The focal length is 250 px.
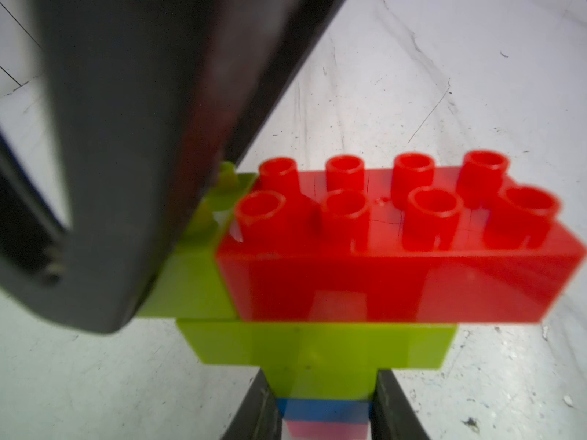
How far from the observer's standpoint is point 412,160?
6.0 cm

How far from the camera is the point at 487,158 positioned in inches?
2.18

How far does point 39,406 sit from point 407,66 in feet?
1.098

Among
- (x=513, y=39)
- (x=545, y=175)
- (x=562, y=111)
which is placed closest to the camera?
(x=545, y=175)

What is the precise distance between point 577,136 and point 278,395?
246 mm

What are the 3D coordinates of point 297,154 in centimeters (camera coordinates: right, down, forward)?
(0.5, -4.7, 19.2)

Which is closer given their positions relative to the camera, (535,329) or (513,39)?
(535,329)

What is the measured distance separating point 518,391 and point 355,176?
0.117 metres

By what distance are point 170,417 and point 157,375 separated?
0.064 feet

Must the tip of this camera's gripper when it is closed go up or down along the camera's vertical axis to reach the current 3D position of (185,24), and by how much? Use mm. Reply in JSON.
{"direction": "up", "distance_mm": 68}

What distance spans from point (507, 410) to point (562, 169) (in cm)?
14.7

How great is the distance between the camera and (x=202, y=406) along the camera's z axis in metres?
0.116

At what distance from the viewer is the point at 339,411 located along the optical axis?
8.2 centimetres

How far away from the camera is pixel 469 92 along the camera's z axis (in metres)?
0.196

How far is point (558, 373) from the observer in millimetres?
93

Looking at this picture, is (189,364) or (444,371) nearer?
(444,371)

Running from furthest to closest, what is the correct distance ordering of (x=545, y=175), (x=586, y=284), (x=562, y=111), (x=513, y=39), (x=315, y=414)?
(x=513, y=39) → (x=562, y=111) → (x=545, y=175) → (x=586, y=284) → (x=315, y=414)

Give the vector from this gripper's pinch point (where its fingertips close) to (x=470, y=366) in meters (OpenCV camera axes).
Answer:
(0.067, 0.011, 0.007)

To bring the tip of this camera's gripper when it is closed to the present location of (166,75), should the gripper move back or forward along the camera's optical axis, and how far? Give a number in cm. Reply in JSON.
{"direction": "back", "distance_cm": 6.6}

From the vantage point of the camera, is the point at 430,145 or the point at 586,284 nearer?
the point at 586,284

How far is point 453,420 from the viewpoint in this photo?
0.308 ft

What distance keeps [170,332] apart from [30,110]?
0.309 metres

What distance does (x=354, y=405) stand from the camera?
8.0 cm

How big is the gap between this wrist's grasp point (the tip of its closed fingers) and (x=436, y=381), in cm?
5.4

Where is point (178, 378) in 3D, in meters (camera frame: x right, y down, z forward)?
(-0.053, 0.071, 0.125)

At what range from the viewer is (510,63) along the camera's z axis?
208 millimetres

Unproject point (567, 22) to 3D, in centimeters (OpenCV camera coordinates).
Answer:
(29.1, -19.8, 22.9)
